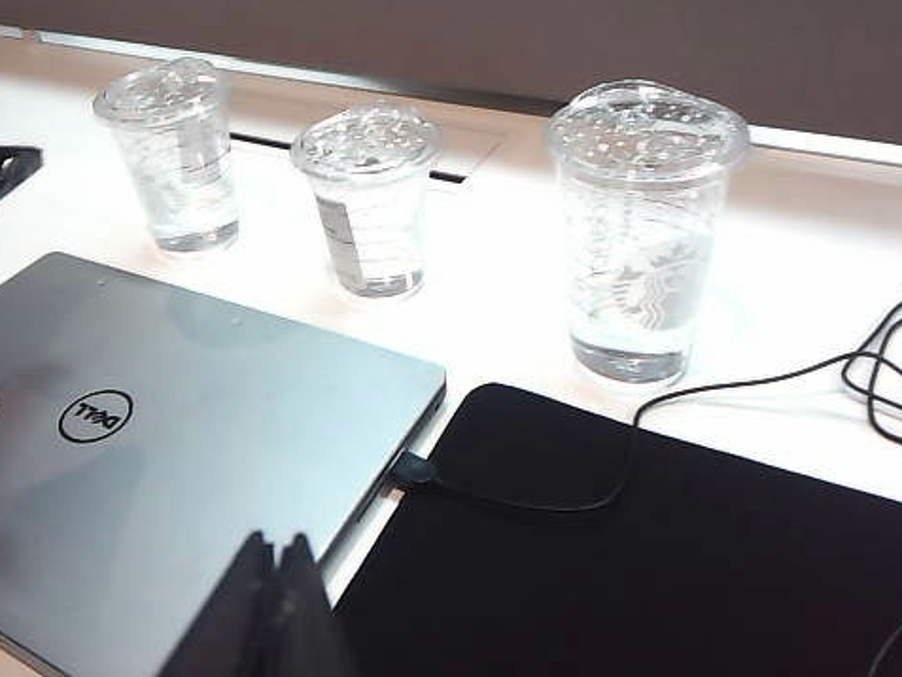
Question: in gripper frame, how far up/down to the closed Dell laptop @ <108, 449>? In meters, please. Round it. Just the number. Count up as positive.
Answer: -0.25

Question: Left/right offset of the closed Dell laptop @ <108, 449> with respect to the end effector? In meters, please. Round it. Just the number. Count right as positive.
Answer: -0.13

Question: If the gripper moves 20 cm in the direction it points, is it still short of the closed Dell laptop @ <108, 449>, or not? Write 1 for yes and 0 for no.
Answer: 1

